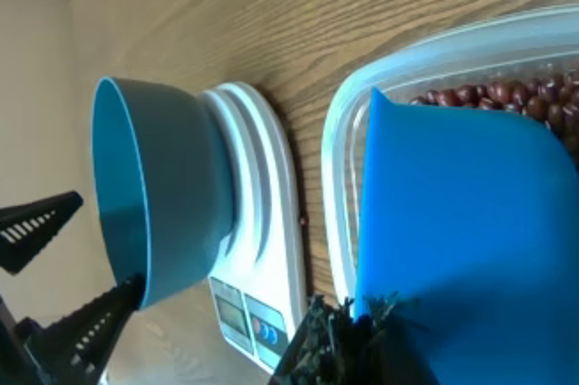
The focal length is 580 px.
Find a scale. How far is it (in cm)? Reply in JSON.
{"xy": [256, 275], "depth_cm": 42.3}
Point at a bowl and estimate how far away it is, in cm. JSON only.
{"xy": [533, 45], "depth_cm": 14.8}
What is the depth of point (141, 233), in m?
0.470
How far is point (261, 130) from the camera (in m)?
0.393
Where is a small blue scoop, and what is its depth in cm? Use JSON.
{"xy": [476, 236], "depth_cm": 11.5}
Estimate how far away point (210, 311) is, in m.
0.570
